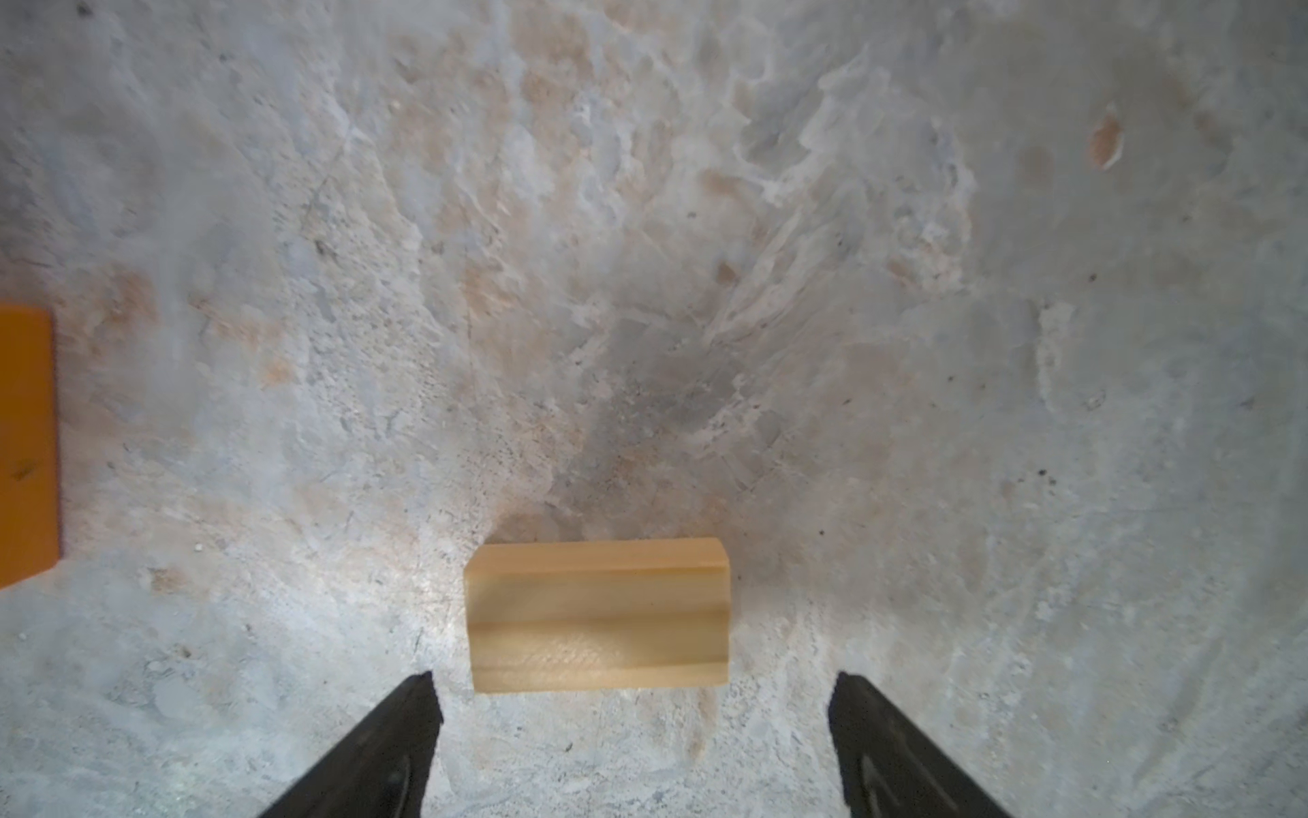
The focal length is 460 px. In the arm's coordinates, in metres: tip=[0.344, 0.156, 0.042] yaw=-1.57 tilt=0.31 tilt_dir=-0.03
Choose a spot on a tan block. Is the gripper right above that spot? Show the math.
Tan block: pixel (599, 615)
Going straight down, the gripper lands at: (624, 668)
Error right in the picture: about -0.006 m
Error up in the picture: about 0.013 m
Picture right, in the arm's axes = (cos(yaw), sin(yaw)) = (cos(-1.57), sin(-1.57)) = (0.001, -1.000)
Picture up, in the arm's axes = (-sin(yaw), cos(yaw)) = (1.000, 0.001)
Move = error right * picture right + error up * picture up = -0.006 * (0.001, -1.000) + 0.013 * (1.000, 0.001) = (0.013, 0.006) m
New position = tip + move = (0.344, 0.156) + (0.013, 0.006) = (0.357, 0.162) m
Length of the move = sqrt(0.013^2 + 0.006^2) = 0.014 m
Lined up (within 0.02 m)? 0.014 < 0.02, so yes
